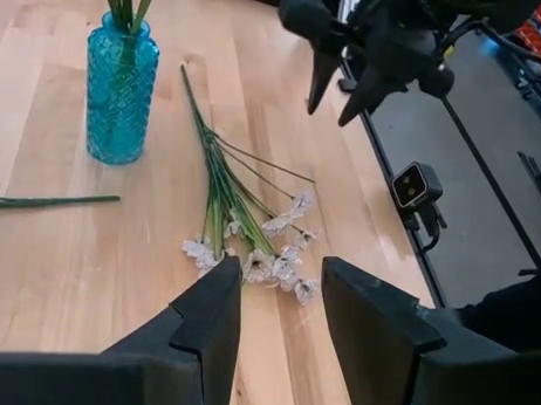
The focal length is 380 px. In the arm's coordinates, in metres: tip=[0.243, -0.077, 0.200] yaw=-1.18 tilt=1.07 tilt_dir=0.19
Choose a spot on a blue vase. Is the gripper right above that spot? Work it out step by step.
Blue vase: at (122, 53)
Spot straight below the gripper: below the image
Error right in the image: about -0.082 m
Error up in the image: about 0.225 m
Image right, in the arm's axes = (cos(yaw), sin(yaw)) = (cos(-1.18), sin(-1.18)) = (0.381, -0.925)
Image up, in the arm's axes = (-sin(yaw), cos(yaw)) = (0.925, 0.381)
Move = error right * image right + error up * image up = -0.082 * (0.381, -0.925) + 0.225 * (0.925, 0.381) = (0.177, 0.162) m
New position = tip + move = (0.243, -0.077) + (0.177, 0.162) = (0.420, 0.085) m
Distance to move = sqrt(0.177^2 + 0.162^2) = 0.240 m
Lined up (within 0.02 m)? 0.240 >= 0.02, so no
